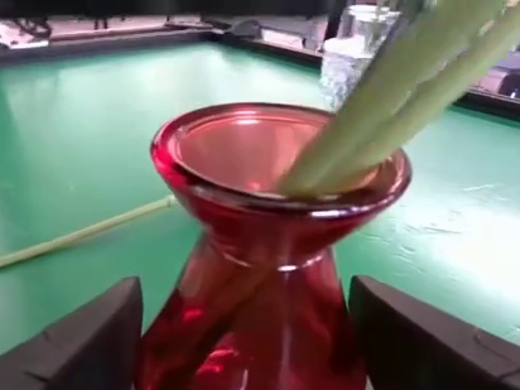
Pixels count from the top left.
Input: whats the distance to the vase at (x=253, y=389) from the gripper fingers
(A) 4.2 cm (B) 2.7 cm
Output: (B)
